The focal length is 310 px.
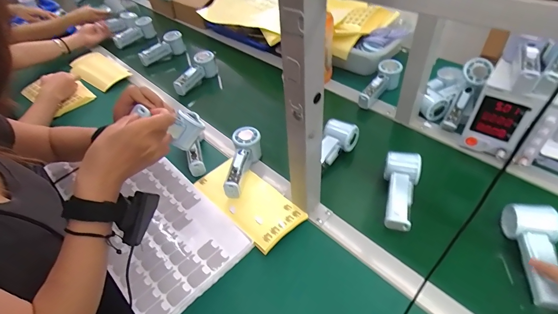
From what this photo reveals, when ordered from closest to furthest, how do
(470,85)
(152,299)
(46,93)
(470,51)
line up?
(152,299)
(470,85)
(46,93)
(470,51)

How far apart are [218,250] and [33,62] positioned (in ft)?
3.256

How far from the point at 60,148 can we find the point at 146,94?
29.3 centimetres

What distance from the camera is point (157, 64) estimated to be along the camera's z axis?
1092 millimetres

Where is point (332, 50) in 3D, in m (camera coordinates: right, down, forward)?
(0.143, -0.283, 0.834)

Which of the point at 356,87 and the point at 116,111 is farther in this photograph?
the point at 356,87

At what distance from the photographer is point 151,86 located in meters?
1.051

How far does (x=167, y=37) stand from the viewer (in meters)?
1.065

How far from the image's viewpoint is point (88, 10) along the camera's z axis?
3.927 ft

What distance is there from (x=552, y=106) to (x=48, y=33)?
153.4cm

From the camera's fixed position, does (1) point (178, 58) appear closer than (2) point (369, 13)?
No

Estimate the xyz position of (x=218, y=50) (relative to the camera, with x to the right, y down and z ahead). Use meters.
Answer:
(-0.289, -0.510, 1.498)

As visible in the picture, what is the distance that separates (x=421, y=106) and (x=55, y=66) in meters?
1.144

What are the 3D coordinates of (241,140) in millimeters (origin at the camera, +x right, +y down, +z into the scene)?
(-77, -34, 647)

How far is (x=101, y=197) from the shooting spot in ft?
1.295

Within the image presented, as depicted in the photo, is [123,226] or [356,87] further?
[356,87]

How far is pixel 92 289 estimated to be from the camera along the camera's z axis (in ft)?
1.274

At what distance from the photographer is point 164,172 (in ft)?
2.118

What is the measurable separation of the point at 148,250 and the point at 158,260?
0.029 m

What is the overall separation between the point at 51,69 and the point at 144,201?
0.913 meters

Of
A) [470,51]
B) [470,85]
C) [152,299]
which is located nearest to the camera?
[152,299]

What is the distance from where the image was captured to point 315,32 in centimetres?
34.2

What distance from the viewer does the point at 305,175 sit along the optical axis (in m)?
0.498
